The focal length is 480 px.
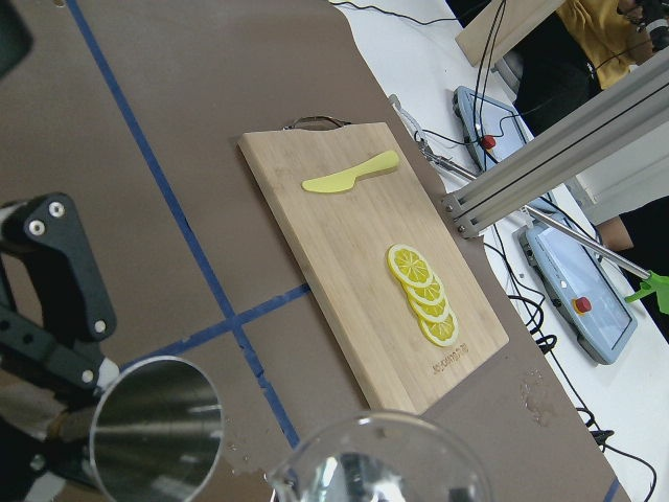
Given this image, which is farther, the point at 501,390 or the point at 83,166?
the point at 501,390

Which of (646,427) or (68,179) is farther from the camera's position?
(646,427)

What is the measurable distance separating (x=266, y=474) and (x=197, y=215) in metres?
0.227

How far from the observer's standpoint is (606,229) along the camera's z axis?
133.8 cm

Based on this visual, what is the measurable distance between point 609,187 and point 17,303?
248.6 centimetres

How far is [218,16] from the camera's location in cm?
58.2

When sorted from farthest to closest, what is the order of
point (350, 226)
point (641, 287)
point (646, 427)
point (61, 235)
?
point (641, 287), point (646, 427), point (350, 226), point (61, 235)

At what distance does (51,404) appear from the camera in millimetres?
219

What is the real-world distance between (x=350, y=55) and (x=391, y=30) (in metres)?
0.409

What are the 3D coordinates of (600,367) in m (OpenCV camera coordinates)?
(0.514, 0.230, 0.938)

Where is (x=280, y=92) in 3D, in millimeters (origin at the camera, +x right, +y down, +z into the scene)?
(-67, -190, 586)

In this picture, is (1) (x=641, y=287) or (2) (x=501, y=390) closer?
(2) (x=501, y=390)

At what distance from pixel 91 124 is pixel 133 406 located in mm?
319

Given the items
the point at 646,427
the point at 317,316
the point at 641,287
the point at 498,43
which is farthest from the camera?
the point at 498,43

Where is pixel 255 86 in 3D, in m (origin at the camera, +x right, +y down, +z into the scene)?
(-0.094, -0.190, 0.565)

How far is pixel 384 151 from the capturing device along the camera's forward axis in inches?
24.53

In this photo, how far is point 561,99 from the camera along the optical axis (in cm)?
135.4

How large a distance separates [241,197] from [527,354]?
426 millimetres

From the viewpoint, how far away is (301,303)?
1.523ft

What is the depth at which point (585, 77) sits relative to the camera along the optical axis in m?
1.404

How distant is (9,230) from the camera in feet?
0.553

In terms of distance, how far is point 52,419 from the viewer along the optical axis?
0.640 feet

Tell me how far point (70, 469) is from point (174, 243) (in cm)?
26.2
